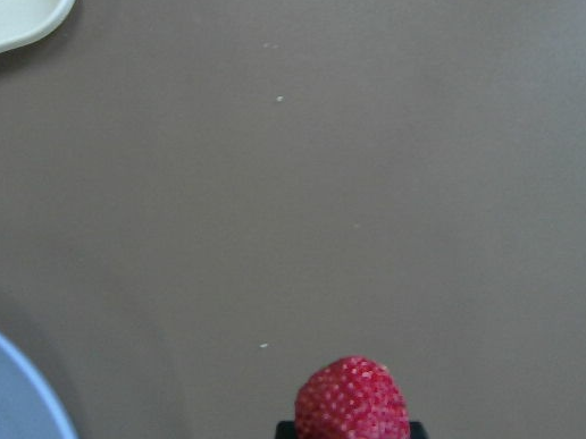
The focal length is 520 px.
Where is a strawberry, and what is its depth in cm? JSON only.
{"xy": [352, 399], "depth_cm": 12.6}
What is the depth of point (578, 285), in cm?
23.4
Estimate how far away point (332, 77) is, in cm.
26.1
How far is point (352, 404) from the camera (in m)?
0.125
